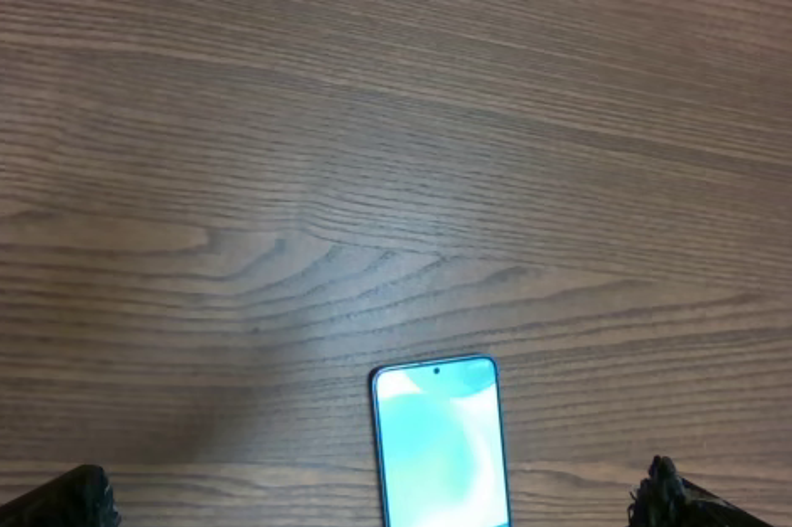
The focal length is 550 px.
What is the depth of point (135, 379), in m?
0.277
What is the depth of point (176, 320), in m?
0.282
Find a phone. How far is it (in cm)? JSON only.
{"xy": [437, 401], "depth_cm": 30.9}
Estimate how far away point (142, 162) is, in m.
0.278
